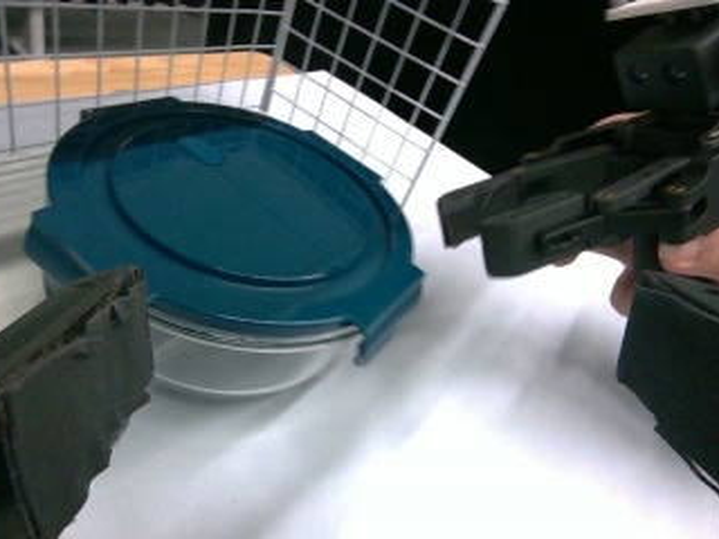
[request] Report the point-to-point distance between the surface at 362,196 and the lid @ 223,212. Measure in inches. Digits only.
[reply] 2.9
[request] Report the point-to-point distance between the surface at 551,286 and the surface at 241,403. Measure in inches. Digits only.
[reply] 11.1
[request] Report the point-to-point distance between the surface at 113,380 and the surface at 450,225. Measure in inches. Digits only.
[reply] 7.0
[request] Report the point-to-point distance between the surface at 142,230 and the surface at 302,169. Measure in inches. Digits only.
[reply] 3.7
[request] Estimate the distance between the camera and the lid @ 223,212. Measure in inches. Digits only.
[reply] 7.6
